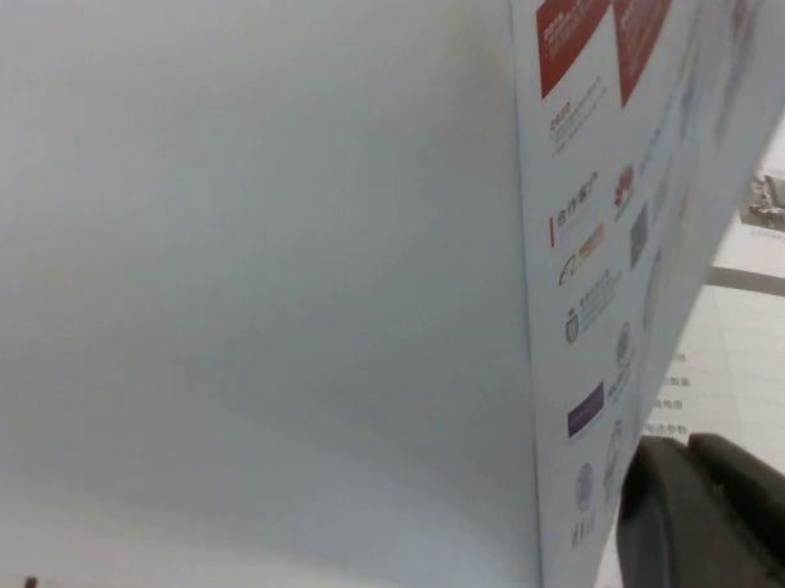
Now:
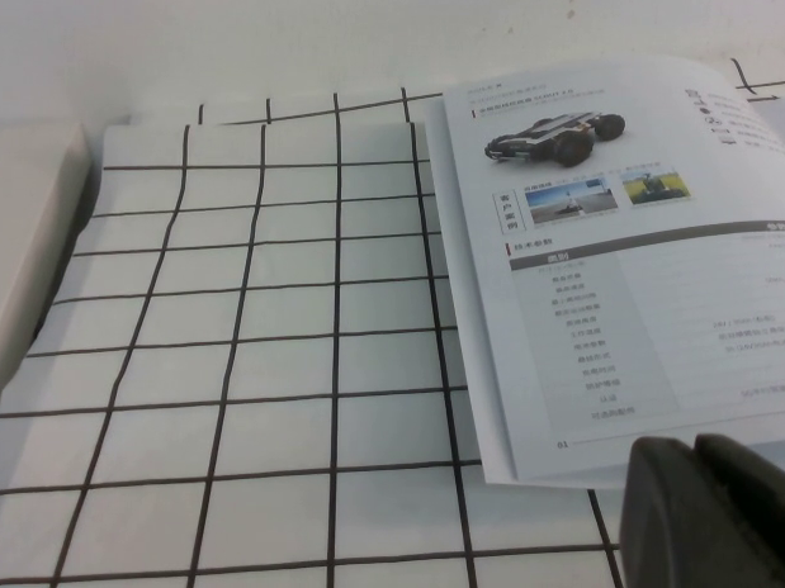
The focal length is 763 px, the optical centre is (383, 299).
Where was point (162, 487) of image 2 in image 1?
out of view
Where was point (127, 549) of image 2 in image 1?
out of view
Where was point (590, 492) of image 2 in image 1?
out of view
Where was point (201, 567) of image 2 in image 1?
out of view
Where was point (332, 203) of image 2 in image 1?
out of view
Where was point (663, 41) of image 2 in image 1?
out of view
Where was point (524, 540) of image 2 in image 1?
out of view
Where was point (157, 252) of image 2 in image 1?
out of view
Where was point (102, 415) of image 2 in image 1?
out of view
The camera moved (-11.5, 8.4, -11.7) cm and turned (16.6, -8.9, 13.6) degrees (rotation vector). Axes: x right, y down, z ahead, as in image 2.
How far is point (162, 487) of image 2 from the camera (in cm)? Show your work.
Match in image 1: out of view, so can't triangulate
Depth ≈ 30.9 cm
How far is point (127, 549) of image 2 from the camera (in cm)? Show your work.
Match in image 1: out of view, so can't triangulate
Depth ≈ 28.7 cm
